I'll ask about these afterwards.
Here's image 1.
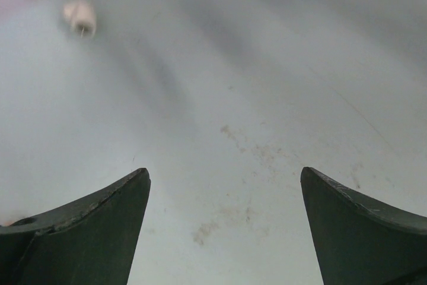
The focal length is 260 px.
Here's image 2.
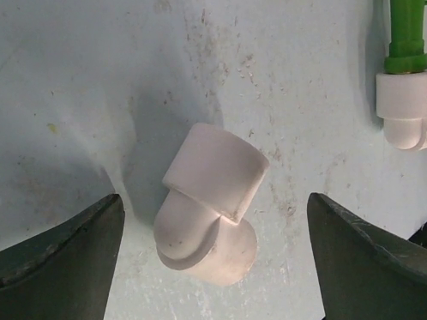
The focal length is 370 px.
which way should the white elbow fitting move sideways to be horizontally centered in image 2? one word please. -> Left.
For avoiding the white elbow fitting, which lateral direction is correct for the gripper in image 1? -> Right.
